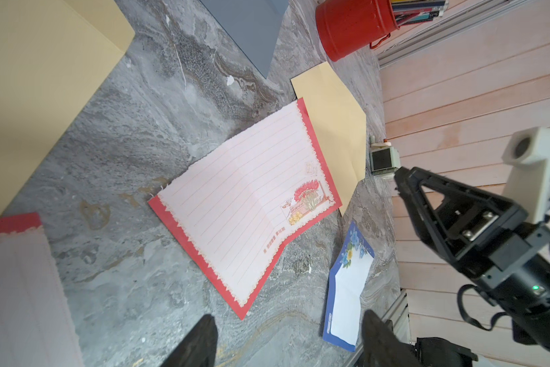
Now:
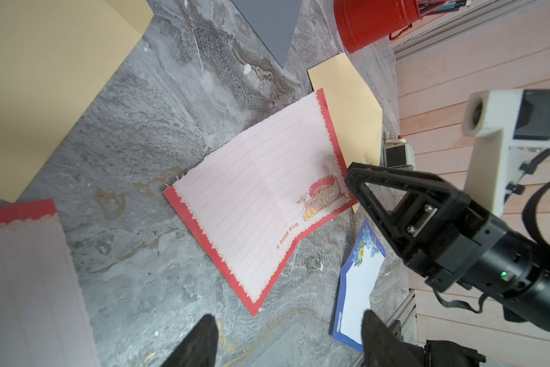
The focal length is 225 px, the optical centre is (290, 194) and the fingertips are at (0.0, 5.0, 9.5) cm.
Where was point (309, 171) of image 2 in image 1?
[293, 176]
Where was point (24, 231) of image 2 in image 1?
[9, 244]
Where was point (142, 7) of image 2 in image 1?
[124, 26]
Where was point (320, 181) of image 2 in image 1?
[305, 186]
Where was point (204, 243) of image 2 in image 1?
[189, 249]
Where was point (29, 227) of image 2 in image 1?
[14, 239]
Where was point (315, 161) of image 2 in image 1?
[299, 166]
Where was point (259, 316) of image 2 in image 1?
[247, 319]
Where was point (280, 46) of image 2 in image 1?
[263, 58]
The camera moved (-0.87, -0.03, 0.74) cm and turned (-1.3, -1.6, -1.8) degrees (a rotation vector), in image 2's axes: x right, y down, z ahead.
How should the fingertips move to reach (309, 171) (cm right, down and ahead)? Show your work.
Match in image 1: (293, 176)
Lens distortion: small
Without the rotation = (293, 176) rotated by (1.3, 1.6, 1.8) degrees = (300, 171)
Disparity in x = 300 - 309 = -9 px, too small to triangulate
Depth by eye ≈ 25.6 cm
Right of the camera ≈ 2.2 cm
Down from the camera ≈ -2.4 cm
From the fingertips = (right, down, depth) - fingertips = (2.2, -2.4, 25.6) - (0.0, 5.0, 9.5) = (2.2, -7.4, 16.1) cm
Between the fingers? no
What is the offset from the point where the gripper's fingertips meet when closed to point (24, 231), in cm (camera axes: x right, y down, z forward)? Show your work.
Match in image 1: (9, 244)
Lens distortion: small
Without the rotation = (9, 244) rotated by (1.3, 1.6, 1.8) degrees = (24, 229)
Disparity in y = 229 - 231 = -2 px, too small to triangulate
Depth by eye ≈ 9.7 cm
Right of the camera = (x - centre x) × depth / focal length = (24 - 290) × 9.7 / 225 = -11.5 cm
Down from the camera = (y - centre y) × depth / focal length = (231 - 194) × 9.7 / 225 = 1.6 cm
From the fingertips = (right, down, depth) - fingertips = (-11.5, 1.6, 9.7) - (0.0, 5.0, 9.5) = (-11.5, -3.4, 0.2) cm
Between the fingers? no
